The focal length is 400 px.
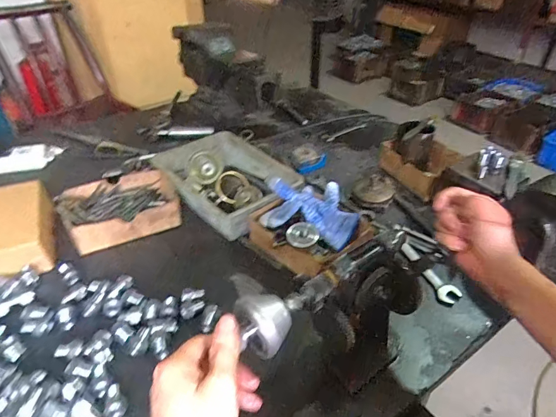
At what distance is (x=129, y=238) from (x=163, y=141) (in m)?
0.381

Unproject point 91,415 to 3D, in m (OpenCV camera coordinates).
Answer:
(-0.192, 0.215, 0.428)

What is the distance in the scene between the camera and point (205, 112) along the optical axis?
3.734ft

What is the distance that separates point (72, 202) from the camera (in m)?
0.694

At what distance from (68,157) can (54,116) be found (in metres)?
1.133

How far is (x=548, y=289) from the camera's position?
0.392 metres

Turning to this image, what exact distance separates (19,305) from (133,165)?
346mm

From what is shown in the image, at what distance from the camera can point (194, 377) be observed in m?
0.284

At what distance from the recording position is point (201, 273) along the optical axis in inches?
27.88

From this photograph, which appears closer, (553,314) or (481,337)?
(553,314)

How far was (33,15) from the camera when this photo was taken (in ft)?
5.596

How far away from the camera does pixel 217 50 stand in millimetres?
1062

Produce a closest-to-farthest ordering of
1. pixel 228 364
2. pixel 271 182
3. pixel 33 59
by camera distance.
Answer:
1. pixel 228 364
2. pixel 271 182
3. pixel 33 59

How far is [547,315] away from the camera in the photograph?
39.4 cm

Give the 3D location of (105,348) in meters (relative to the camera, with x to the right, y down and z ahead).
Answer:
(-0.203, 0.166, 0.488)

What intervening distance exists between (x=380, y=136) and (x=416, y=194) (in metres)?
0.249

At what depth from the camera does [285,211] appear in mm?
627

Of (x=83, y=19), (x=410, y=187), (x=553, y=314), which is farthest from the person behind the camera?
(x=83, y=19)

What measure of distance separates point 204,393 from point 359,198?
0.534 meters

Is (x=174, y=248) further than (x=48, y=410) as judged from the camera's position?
Yes

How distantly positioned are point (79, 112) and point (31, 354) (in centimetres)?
159.9

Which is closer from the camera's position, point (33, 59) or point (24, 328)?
point (24, 328)

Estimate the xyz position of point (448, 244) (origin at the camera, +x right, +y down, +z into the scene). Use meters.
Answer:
(0.189, 0.039, 0.425)
